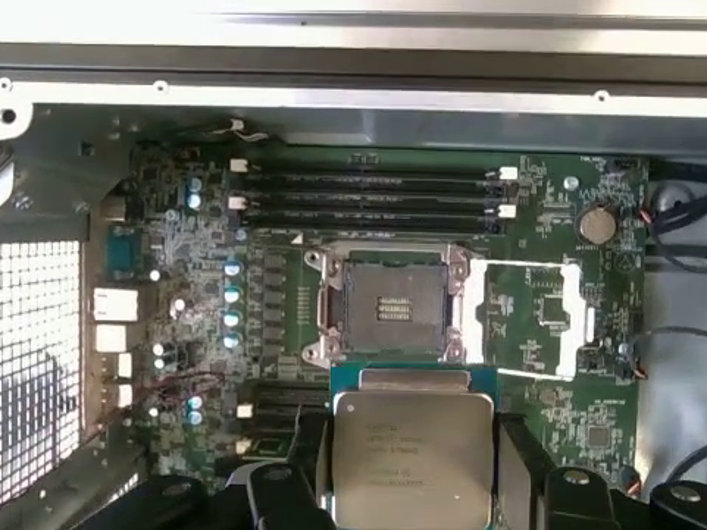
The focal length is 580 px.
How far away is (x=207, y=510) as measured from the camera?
105 millimetres

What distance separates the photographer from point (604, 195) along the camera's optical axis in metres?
0.326

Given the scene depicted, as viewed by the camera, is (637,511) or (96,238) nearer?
(637,511)

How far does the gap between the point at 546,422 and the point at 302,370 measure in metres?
0.145

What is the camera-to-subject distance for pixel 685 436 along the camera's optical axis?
0.349m

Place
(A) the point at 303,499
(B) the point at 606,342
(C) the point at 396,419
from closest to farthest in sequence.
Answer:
1. (A) the point at 303,499
2. (C) the point at 396,419
3. (B) the point at 606,342

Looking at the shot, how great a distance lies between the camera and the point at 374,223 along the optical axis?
33.0 centimetres

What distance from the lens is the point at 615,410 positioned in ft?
1.098

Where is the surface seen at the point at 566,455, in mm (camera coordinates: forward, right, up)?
(337, 125, -112)

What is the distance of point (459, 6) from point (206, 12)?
0.254 feet

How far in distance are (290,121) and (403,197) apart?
0.082 metres

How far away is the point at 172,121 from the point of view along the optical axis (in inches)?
10.61

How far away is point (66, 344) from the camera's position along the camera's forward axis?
0.290 meters

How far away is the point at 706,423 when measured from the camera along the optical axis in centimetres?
34.9

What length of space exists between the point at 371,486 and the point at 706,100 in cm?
15.4

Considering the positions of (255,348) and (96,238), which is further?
(255,348)

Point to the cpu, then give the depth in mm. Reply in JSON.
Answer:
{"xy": [413, 464], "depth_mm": 156}

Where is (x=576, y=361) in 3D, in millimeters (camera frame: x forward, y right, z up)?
(333, 129, -56)
